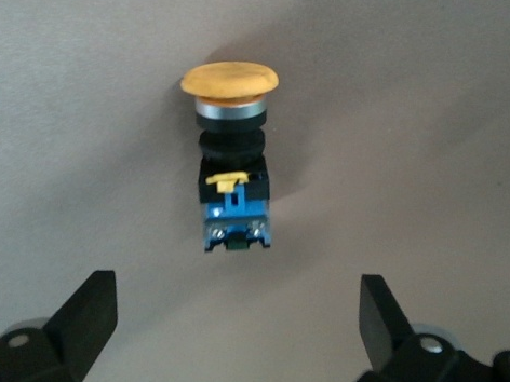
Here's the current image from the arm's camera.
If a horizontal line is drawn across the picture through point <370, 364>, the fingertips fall above it.
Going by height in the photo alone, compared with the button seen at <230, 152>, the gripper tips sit lower.
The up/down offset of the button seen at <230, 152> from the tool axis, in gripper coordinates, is 5.7 centimeters up.
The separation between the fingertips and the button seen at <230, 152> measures 5.7 centimeters.
